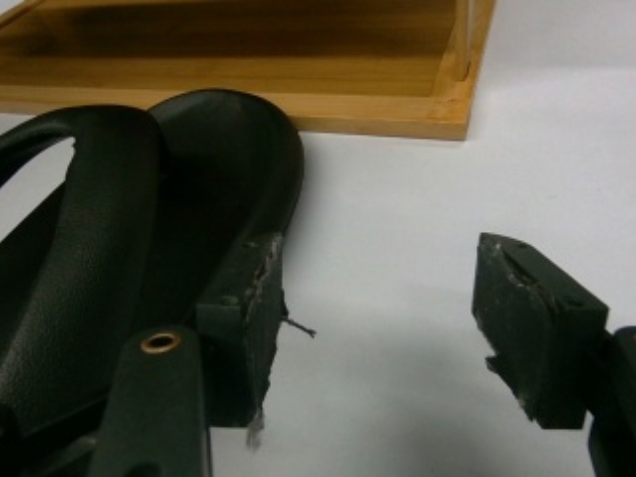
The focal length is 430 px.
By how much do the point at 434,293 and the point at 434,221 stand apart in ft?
0.108

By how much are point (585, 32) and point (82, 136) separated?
0.837ft

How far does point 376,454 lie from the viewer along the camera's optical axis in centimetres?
12.1

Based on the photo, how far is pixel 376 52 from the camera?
9.86 inches

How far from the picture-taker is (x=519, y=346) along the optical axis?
0.078m

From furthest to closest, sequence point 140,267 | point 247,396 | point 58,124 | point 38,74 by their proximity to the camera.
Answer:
point 38,74, point 58,124, point 140,267, point 247,396

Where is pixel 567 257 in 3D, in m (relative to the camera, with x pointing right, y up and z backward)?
(0.087, -0.007, -0.146)

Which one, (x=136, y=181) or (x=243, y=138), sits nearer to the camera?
(x=136, y=181)

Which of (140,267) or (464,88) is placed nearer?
(140,267)

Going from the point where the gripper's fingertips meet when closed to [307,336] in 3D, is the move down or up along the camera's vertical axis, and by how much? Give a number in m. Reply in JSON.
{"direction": "down", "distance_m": 0.027}

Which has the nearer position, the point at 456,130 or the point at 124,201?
the point at 124,201

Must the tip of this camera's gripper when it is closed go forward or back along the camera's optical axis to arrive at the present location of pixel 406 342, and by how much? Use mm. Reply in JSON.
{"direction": "forward", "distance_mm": 28}

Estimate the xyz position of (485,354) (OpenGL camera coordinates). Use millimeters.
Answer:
(52, -36, -131)

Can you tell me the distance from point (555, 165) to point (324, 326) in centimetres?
11.6

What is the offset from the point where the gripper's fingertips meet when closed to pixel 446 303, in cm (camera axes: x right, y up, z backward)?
(2.9, -1.6, -3.4)

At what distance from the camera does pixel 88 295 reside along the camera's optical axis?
0.119 meters

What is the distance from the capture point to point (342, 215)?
18.2 cm

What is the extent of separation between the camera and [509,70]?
0.223 metres

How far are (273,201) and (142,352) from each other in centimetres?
11.7

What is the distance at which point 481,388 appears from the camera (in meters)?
0.125

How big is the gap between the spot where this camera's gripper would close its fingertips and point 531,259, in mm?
40

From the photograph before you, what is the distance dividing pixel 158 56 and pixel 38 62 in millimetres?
114

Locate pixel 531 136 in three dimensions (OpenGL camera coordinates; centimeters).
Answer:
(9.5, 4.6, -18.7)

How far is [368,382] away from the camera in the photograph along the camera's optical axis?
135 mm

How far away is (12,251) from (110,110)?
0.082m

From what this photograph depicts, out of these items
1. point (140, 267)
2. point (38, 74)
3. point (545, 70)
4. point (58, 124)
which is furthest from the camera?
point (38, 74)

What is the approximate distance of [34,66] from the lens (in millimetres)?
344
